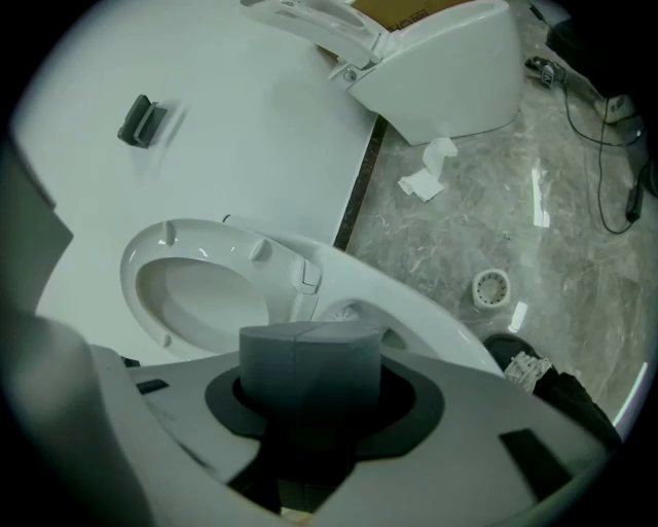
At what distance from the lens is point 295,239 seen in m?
0.343

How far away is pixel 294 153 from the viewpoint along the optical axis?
1.879ft

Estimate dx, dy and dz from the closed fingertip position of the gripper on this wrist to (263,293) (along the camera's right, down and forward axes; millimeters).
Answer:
(-116, 8, 174)

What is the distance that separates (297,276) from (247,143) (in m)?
0.564

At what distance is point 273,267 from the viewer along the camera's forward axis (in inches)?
11.39

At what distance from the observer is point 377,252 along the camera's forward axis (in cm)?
69.0

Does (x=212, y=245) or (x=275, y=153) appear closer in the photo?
(x=212, y=245)

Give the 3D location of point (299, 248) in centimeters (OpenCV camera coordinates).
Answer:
(-6.4, -3.0, 34.1)

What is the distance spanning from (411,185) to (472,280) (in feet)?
1.495

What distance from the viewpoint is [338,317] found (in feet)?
1.104

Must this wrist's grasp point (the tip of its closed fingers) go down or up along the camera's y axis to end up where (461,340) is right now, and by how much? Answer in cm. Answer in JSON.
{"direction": "down", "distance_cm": 2.6}

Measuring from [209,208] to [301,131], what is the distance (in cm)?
49.8

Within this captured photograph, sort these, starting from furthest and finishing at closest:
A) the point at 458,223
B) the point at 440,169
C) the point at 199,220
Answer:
1. the point at 440,169
2. the point at 458,223
3. the point at 199,220

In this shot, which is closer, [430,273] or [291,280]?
[291,280]

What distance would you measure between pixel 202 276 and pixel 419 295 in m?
0.403

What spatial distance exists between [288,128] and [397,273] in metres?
0.756

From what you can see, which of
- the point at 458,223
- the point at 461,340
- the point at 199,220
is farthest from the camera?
the point at 458,223

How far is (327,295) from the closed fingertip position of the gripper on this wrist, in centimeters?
19.8

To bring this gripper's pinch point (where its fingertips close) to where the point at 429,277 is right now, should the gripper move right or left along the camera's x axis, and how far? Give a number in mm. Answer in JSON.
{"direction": "right", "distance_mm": 362}

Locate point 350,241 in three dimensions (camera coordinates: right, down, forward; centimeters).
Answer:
(12.1, -11.6, 85.2)

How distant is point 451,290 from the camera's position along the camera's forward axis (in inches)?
16.45

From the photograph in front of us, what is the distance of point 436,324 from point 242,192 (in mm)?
671

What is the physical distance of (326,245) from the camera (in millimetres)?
346

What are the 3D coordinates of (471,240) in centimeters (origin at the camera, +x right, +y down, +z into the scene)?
(46.1, -7.0, 39.1)

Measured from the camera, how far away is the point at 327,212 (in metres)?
0.744

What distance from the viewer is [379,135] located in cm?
75.0

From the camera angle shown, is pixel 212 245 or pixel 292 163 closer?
pixel 212 245
